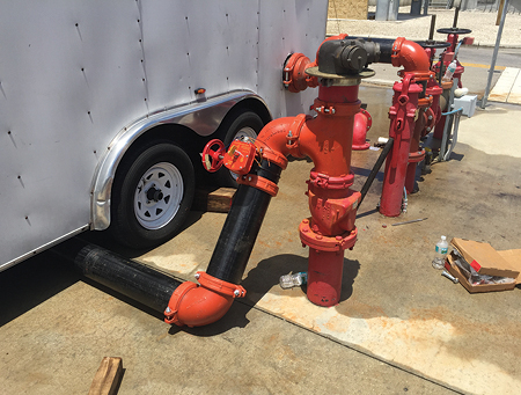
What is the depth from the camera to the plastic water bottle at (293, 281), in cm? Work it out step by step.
Edges: (279, 282), (307, 278)
True size across the line of sight ≈ 22.5 cm
Apparent size = √((307 − 279)² + (282 − 278)²) = 28 px
Focal length ≈ 440 px
Distance = focal length × true size ÷ apparent size = 440 × 22.5 ÷ 28 = 353.6 cm
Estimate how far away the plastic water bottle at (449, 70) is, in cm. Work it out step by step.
Edges: (455, 60), (445, 81)
True size across the line of sight ≈ 31.8 cm
Apparent size = √((455 − 445)² + (81 − 60)²) = 23 px
Distance = focal length × true size ÷ apparent size = 440 × 31.8 ÷ 23 = 608.3 cm
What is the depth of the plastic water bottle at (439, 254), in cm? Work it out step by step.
Edges: (444, 235), (437, 269)
True size across the line of sight ≈ 30.6 cm
Apparent size = √((444 − 437)² + (269 − 235)²) = 35 px
Distance = focal length × true size ÷ apparent size = 440 × 30.6 ÷ 35 = 384.7 cm
